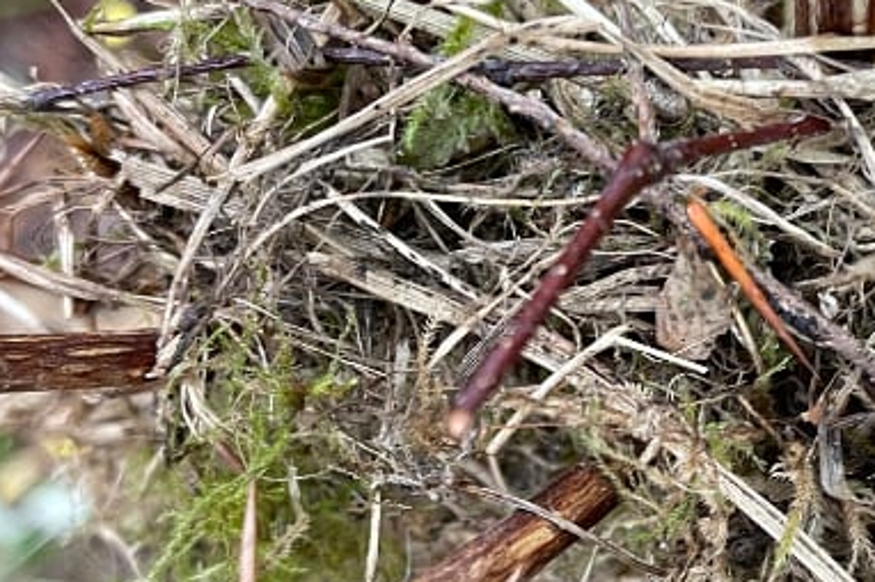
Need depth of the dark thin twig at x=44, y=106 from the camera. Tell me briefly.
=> 16.0 cm.
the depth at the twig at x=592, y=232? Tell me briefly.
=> Looks like 13.3 cm.
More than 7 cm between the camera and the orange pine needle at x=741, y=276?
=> Yep.
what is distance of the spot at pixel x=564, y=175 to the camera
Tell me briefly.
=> About 16.3 cm from the camera.
